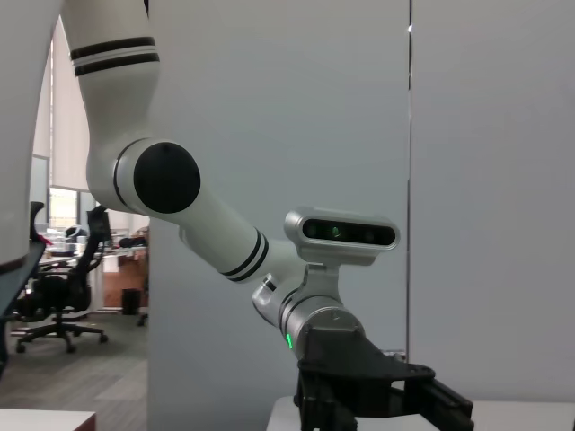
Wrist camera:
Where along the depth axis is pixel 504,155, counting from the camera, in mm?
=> 812mm
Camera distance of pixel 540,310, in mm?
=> 813mm
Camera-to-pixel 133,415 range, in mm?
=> 2738mm
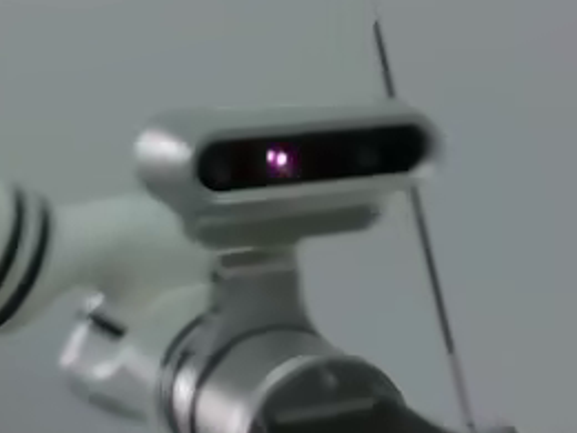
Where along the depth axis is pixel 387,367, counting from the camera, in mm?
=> 822mm
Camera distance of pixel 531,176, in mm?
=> 815mm
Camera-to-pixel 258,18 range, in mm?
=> 798mm
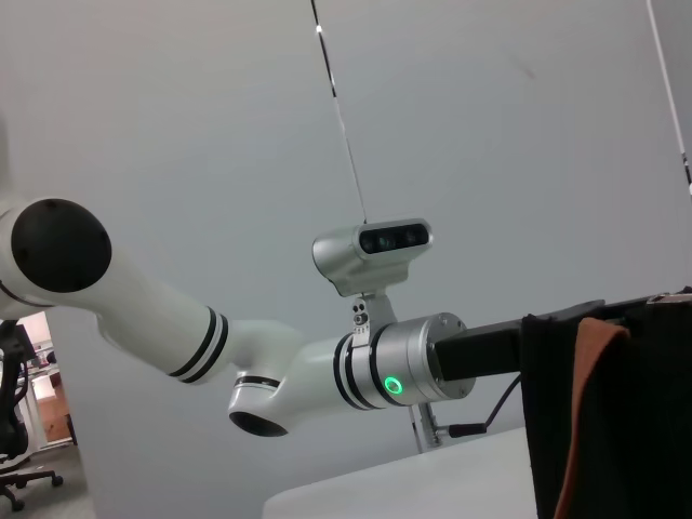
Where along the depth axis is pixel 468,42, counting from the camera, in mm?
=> 818mm
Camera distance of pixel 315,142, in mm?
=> 807mm
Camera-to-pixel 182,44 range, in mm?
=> 793mm
